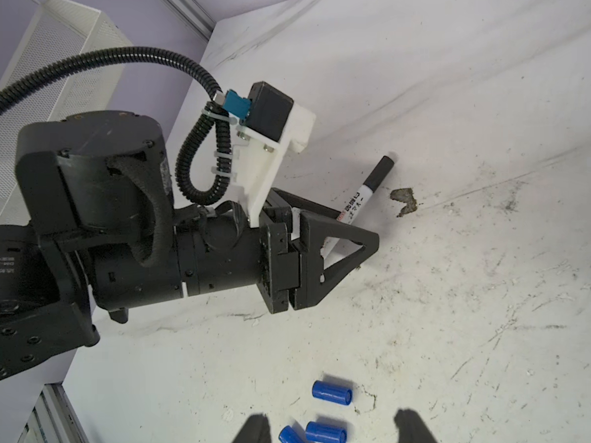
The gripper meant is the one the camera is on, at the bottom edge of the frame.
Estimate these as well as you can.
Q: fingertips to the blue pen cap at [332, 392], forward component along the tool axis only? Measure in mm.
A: 137 millimeters.
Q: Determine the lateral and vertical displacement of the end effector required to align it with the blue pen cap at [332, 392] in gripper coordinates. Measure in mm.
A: Right: 6 millimeters, then down: 151 millimeters.
